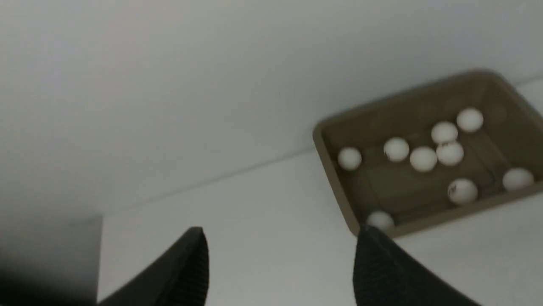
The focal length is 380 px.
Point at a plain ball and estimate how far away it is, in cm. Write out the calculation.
Location: (396, 147)
Edge pixels: (385, 155), (407, 144)
Apparent size = √((407 − 385)² + (155 − 144)²) = 25 px
Actual size ≈ 3.8 cm
Depth = focal length × actual size ÷ apparent size = 380 × 3.8 ÷ 25 = 57.8 cm
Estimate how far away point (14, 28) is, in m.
0.405
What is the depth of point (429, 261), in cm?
53.0
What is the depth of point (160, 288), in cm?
8.0
